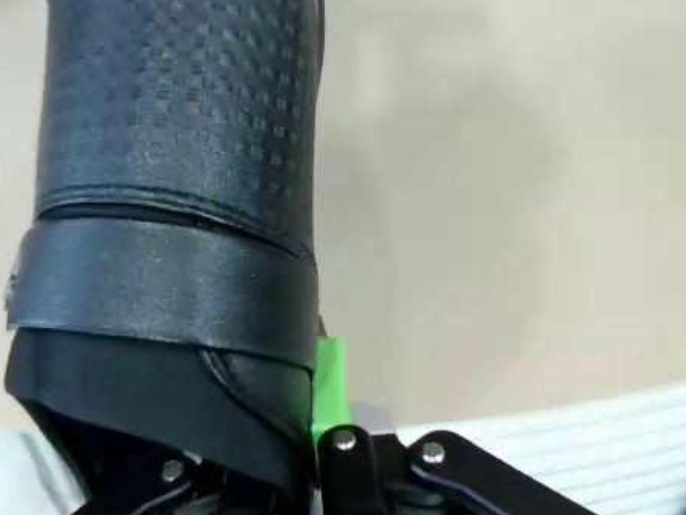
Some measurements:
Question: What distance is point (489, 37) from the camera at?
Answer: About 277 millimeters

Question: What's the length of the vector from point (627, 71) to point (489, 37)?
Answer: About 84 millimeters

Question: Please verify whether the lens is less than 700 millimeters from point (450, 141).
Answer: Yep

Question: Find the distance between point (627, 71) and the camera.
Answer: About 275 millimeters

Question: How far apart are point (499, 9) and point (450, 141) in real space, point to point?
Answer: About 78 millimeters

Question: How far is point (326, 135) from me, looking through this camera?
Answer: About 304 millimeters

Question: Range to point (510, 108)?
Answer: About 289 millimeters

Question: Give the depth of point (469, 325) relative to the camera.
Answer: About 338 millimeters

